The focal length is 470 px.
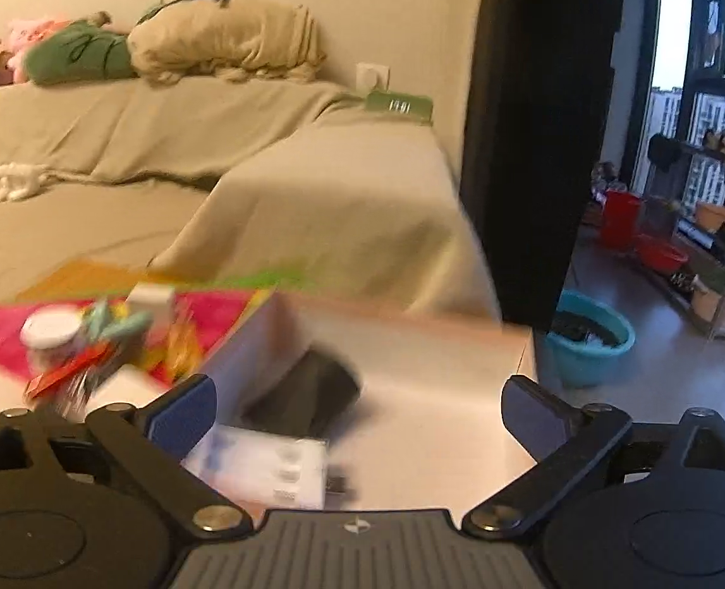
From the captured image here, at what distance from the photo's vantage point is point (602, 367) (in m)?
1.21

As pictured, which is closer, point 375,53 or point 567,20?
point 567,20

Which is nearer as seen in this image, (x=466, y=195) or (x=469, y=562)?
(x=469, y=562)

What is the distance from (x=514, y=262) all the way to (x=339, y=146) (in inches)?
21.84

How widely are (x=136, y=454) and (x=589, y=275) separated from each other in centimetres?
231.2

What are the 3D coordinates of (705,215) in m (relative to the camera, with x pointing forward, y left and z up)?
(1.720, -1.577, 0.339)

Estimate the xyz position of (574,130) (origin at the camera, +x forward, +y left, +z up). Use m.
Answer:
(0.858, -0.439, 0.332)

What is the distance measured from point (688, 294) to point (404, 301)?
6.708 ft

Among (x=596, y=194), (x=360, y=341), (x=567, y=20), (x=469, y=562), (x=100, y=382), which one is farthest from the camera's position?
(x=596, y=194)

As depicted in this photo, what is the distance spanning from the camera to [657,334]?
162.7 centimetres

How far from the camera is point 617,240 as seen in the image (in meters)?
2.48

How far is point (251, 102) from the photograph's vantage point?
98.1cm

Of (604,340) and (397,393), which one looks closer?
(397,393)

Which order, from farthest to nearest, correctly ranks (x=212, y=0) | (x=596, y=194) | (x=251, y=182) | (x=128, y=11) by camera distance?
(x=596, y=194)
(x=128, y=11)
(x=212, y=0)
(x=251, y=182)

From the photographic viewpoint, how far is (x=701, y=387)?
130.5 centimetres

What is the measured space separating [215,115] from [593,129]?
0.85 meters

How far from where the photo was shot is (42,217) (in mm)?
781

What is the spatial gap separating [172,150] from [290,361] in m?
0.86

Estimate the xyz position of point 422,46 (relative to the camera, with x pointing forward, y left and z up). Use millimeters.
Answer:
(1107, -160, 647)

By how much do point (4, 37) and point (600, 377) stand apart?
7.373 feet

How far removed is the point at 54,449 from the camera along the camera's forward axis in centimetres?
7.0

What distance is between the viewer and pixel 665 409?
120.7 cm

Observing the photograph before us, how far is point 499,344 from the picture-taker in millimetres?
330
